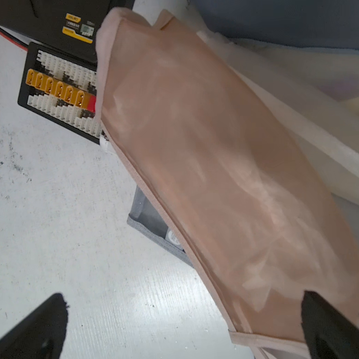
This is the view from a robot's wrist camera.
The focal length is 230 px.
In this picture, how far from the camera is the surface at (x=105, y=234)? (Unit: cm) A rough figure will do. 26
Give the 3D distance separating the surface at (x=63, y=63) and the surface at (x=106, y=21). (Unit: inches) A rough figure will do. 5
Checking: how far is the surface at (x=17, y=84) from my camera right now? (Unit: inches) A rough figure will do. 11
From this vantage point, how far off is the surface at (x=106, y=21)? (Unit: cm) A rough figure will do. 14
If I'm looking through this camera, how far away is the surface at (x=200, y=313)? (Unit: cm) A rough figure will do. 24
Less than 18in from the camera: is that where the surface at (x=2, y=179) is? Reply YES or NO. YES
